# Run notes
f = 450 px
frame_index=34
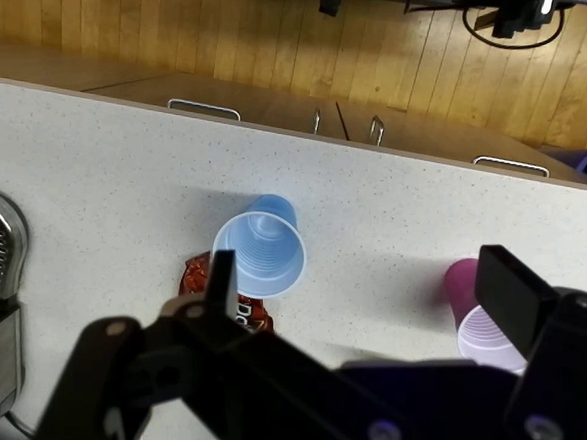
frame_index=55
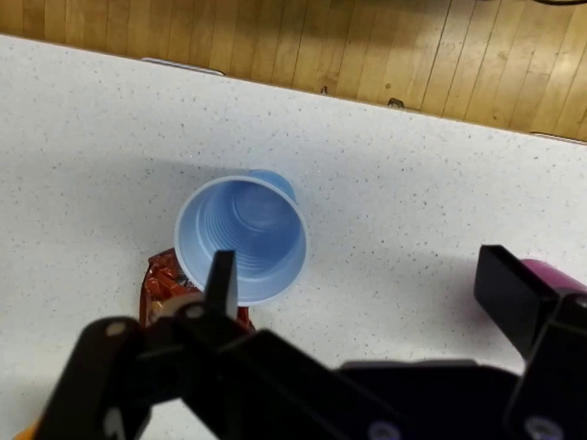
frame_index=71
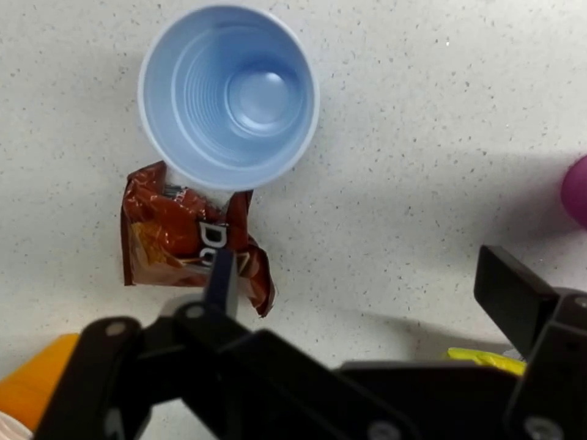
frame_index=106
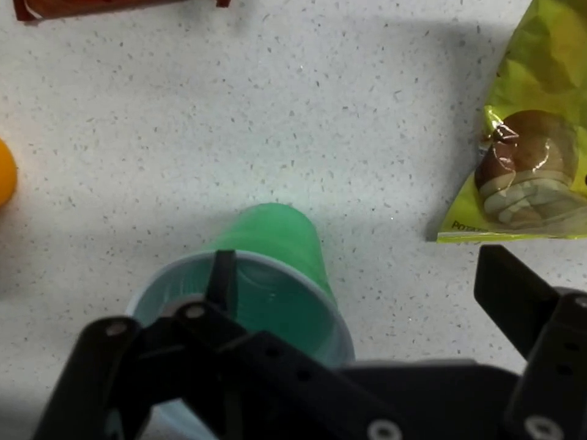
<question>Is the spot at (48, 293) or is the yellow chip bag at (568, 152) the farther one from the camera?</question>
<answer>spot at (48, 293)</answer>
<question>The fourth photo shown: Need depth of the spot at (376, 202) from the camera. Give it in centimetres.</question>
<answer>27.0</answer>
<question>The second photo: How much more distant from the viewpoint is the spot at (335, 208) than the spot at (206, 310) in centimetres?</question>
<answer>29.9</answer>
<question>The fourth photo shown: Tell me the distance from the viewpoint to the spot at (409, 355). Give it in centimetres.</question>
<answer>30.1</answer>
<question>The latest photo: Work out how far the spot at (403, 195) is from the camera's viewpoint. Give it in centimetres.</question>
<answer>26.7</answer>
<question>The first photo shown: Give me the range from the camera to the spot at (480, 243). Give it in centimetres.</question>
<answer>54.8</answer>
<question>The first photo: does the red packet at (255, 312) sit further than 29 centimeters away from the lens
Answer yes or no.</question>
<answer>Yes.</answer>
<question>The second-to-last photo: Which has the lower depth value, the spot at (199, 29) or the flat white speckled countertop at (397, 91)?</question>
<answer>spot at (199, 29)</answer>
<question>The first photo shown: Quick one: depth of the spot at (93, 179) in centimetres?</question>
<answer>54.1</answer>
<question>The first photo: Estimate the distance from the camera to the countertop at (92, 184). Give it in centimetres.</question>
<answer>54.4</answer>
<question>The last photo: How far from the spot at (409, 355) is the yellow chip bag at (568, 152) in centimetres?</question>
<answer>15.8</answer>
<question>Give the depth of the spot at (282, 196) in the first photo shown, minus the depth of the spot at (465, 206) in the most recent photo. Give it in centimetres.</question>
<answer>29.2</answer>
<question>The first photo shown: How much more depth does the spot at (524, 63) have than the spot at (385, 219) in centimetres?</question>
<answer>70.3</answer>
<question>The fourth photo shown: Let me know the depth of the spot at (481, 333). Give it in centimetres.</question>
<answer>29.0</answer>
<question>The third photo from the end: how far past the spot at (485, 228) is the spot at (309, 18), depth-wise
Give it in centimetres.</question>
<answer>72.3</answer>
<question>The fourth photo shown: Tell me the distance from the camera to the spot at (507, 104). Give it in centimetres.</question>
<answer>22.1</answer>
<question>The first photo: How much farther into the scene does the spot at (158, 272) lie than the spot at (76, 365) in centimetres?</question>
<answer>48.6</answer>
